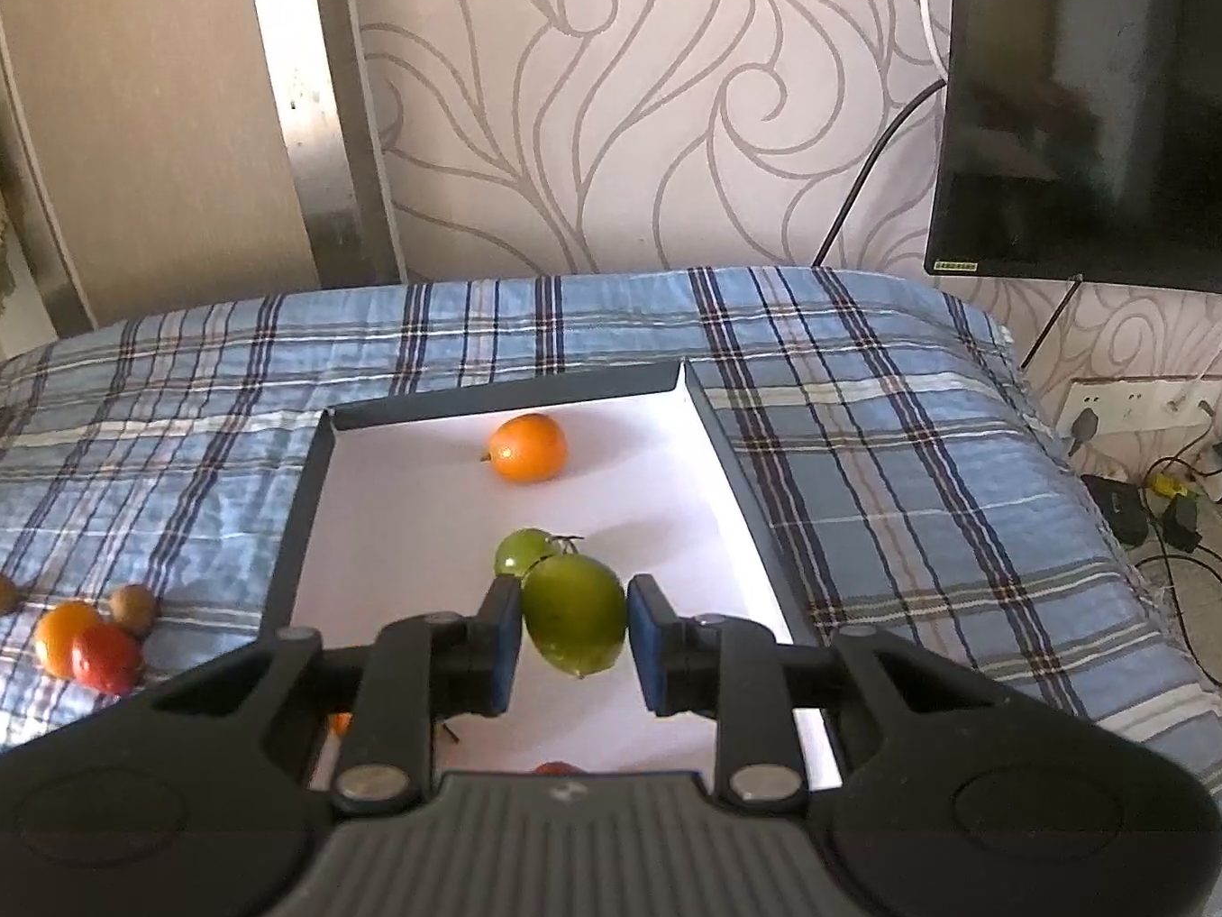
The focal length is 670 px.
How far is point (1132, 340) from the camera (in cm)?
59.2
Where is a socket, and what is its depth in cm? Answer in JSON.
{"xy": [1134, 403], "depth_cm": 64.4}
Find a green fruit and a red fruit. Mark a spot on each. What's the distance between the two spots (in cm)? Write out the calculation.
Green fruit: at (572, 598), depth ~ 12.8 cm
Red fruit: at (107, 663), depth ~ 21.1 cm
Difference across the image ~ 19.8 cm
Depth difference = 21.1 - 12.8 = 8.3 cm
Straight-line distance = sqrt(difference across the image**2 + depth difference**2) = sqrt(19.8**2 + 8.3**2) = 21.5 cm
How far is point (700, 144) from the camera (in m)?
0.511
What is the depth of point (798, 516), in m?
0.279
